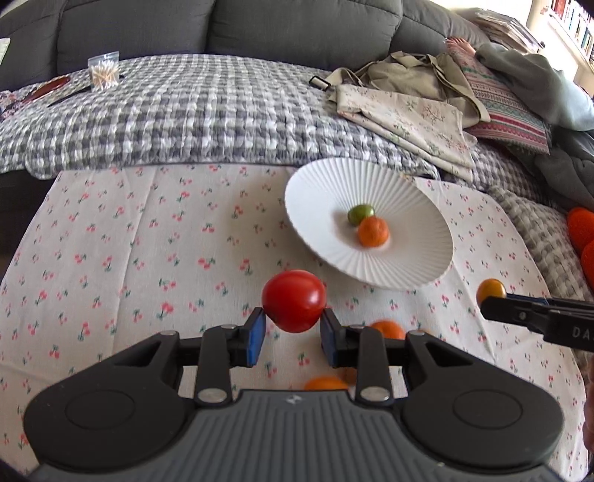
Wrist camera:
Question: What's the length of the vector from the spot at pixel x=461, y=279 to the spot at pixel x=493, y=57?
A. 1.20 m B. 0.73 m
Answer: B.

Question: Between the spot at pixel x=493, y=57 and the spot at pixel x=241, y=180, which is nearer the lens?
A. the spot at pixel x=241, y=180 B. the spot at pixel x=493, y=57
Answer: A.

Question: What depth does the camera see the spot at pixel x=435, y=444 at?
A. 0.09 m B. 0.04 m C. 0.18 m
Answer: B.

